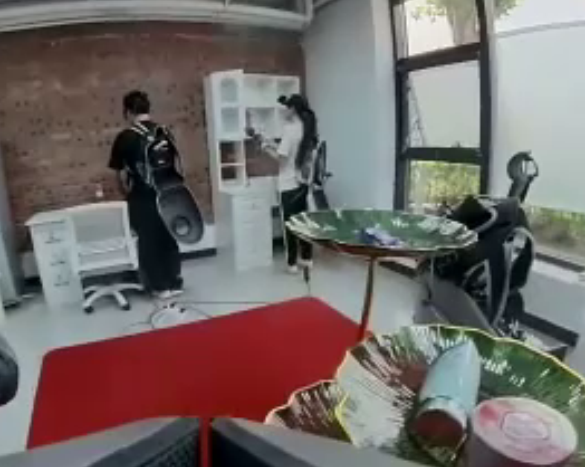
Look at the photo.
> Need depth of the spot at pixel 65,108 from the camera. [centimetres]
Looks like 262.9 centimetres.
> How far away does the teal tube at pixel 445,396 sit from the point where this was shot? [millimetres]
It's about 200 millimetres away.
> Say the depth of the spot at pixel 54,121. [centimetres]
Around 258.9 centimetres.
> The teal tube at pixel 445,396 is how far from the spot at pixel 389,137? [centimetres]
Somewhere around 338.0 centimetres.
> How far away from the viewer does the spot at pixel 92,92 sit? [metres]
Its depth is about 2.745 metres.
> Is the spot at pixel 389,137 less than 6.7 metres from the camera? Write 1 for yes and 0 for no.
1
